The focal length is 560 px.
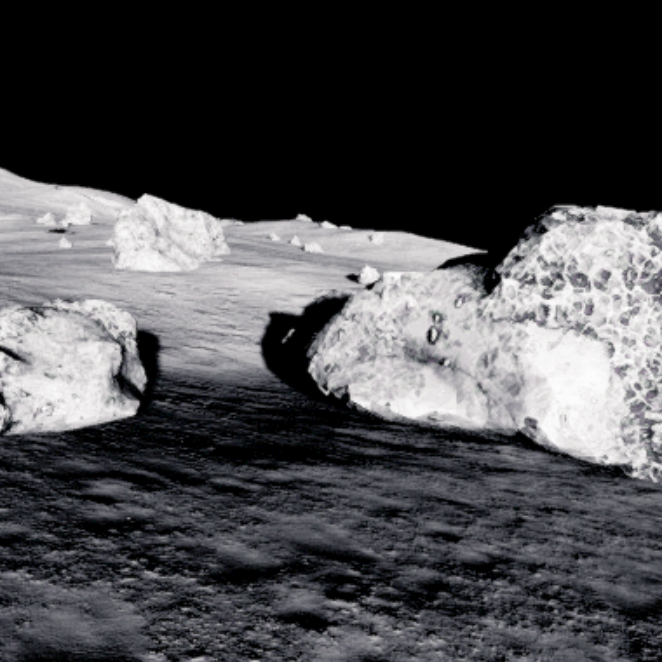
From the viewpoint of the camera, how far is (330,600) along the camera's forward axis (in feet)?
22.4

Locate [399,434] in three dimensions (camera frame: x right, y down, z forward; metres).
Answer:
(2.12, 3.35, 17.72)

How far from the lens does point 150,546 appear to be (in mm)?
7294

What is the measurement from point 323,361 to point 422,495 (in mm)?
9423

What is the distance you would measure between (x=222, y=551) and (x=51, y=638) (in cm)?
280

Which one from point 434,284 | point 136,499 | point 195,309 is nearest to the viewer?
point 136,499

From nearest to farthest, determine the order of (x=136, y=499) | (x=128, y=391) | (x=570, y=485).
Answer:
(x=136, y=499), (x=128, y=391), (x=570, y=485)

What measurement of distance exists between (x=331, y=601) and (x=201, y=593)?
1.63 meters

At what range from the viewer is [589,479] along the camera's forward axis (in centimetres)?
1530

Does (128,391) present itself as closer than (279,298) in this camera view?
Yes

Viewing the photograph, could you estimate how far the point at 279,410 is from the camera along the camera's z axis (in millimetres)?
19105

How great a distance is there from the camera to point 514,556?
370 inches

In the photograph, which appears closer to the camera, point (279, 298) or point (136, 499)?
point (136, 499)

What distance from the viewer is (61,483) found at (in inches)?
348

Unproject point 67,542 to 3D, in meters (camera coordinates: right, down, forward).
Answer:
(-3.47, 2.79, 6.91)

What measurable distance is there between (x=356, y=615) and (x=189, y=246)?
59.8 metres

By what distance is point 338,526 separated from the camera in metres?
9.26

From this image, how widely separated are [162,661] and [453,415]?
12.8 m

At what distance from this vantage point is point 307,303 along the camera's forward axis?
48018 mm

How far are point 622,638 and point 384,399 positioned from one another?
10.6 meters

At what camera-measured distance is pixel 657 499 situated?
14.4 meters

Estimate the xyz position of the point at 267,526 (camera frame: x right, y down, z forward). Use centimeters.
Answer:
(-104, 316, 869)

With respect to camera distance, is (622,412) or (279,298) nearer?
(622,412)
